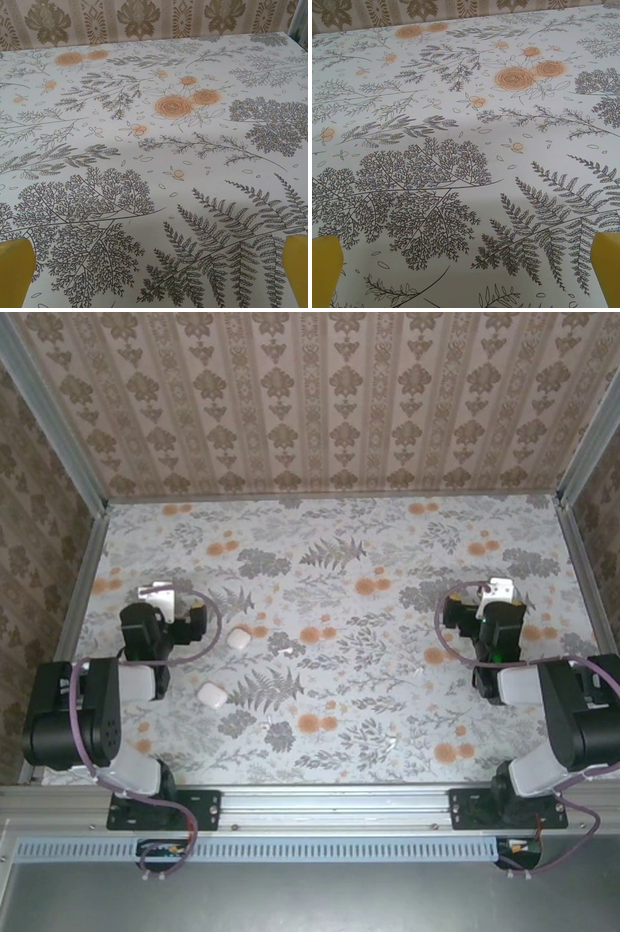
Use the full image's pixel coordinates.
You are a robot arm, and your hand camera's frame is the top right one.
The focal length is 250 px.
(1) What's the distance from my viewpoint to the patterned wallpapered wall at pixel (414,9) in millimetres? Leave out the unit.
Solution: 394
(2) What's the distance from my viewpoint to the surface at (515,267) in millimetres? Leave out the unit.
Solution: 149
(3) What's the distance from my viewpoint to the surface at (371,138) in millimetres? Leave out the unit.
Solution: 225
(4) What's the distance from my viewpoint to the surface at (334,128) in millimetres? Leave out the unit.
Solution: 238
(5) What's the distance from my viewpoint to the surface at (346,207) in millimetres? Leave out the unit.
Solution: 183
(6) What's the distance from my viewpoint to the surface at (575,228) in millimetres? Leave out the unit.
Solution: 161
